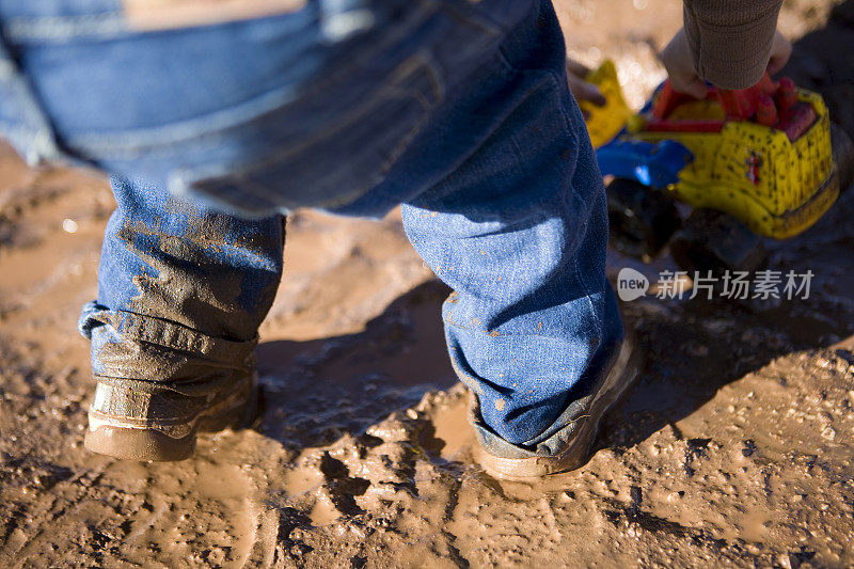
The actual length of the rolled-up jean cuff at x=161, y=352 is close to 4.9 inches.
The 3D distance between the rolled-up jean cuff at x=161, y=352 and the boot sole at x=158, y=439 comes to 2.5 inches.
